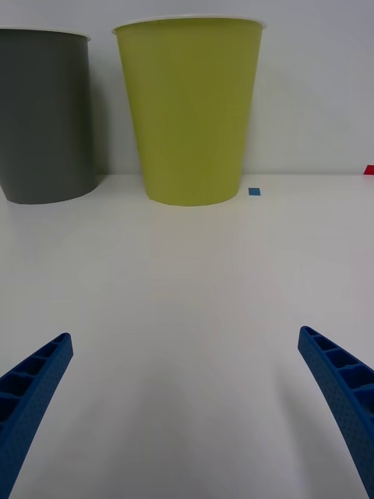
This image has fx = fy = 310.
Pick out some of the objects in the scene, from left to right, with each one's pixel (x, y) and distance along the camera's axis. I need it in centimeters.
1. dark gray cup: [46, 141]; 45.2 cm
2. yellow-green cup: [189, 81]; 37.0 cm
3. small blue square: [252, 191]; 51.8 cm

